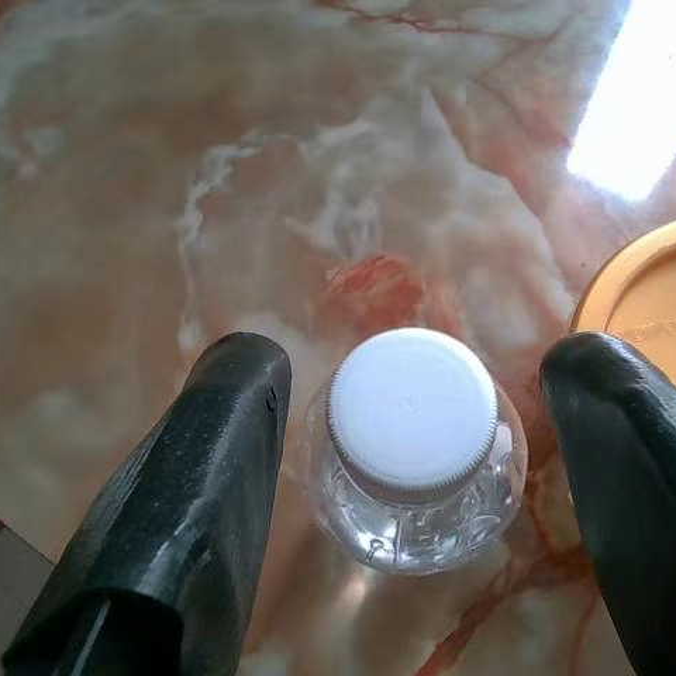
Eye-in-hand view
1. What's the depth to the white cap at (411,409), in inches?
3.5 inches
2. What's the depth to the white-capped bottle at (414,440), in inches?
3.4 inches
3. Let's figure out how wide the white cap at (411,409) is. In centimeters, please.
2.6 centimeters
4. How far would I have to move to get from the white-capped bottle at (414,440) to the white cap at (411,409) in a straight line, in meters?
0.005 meters
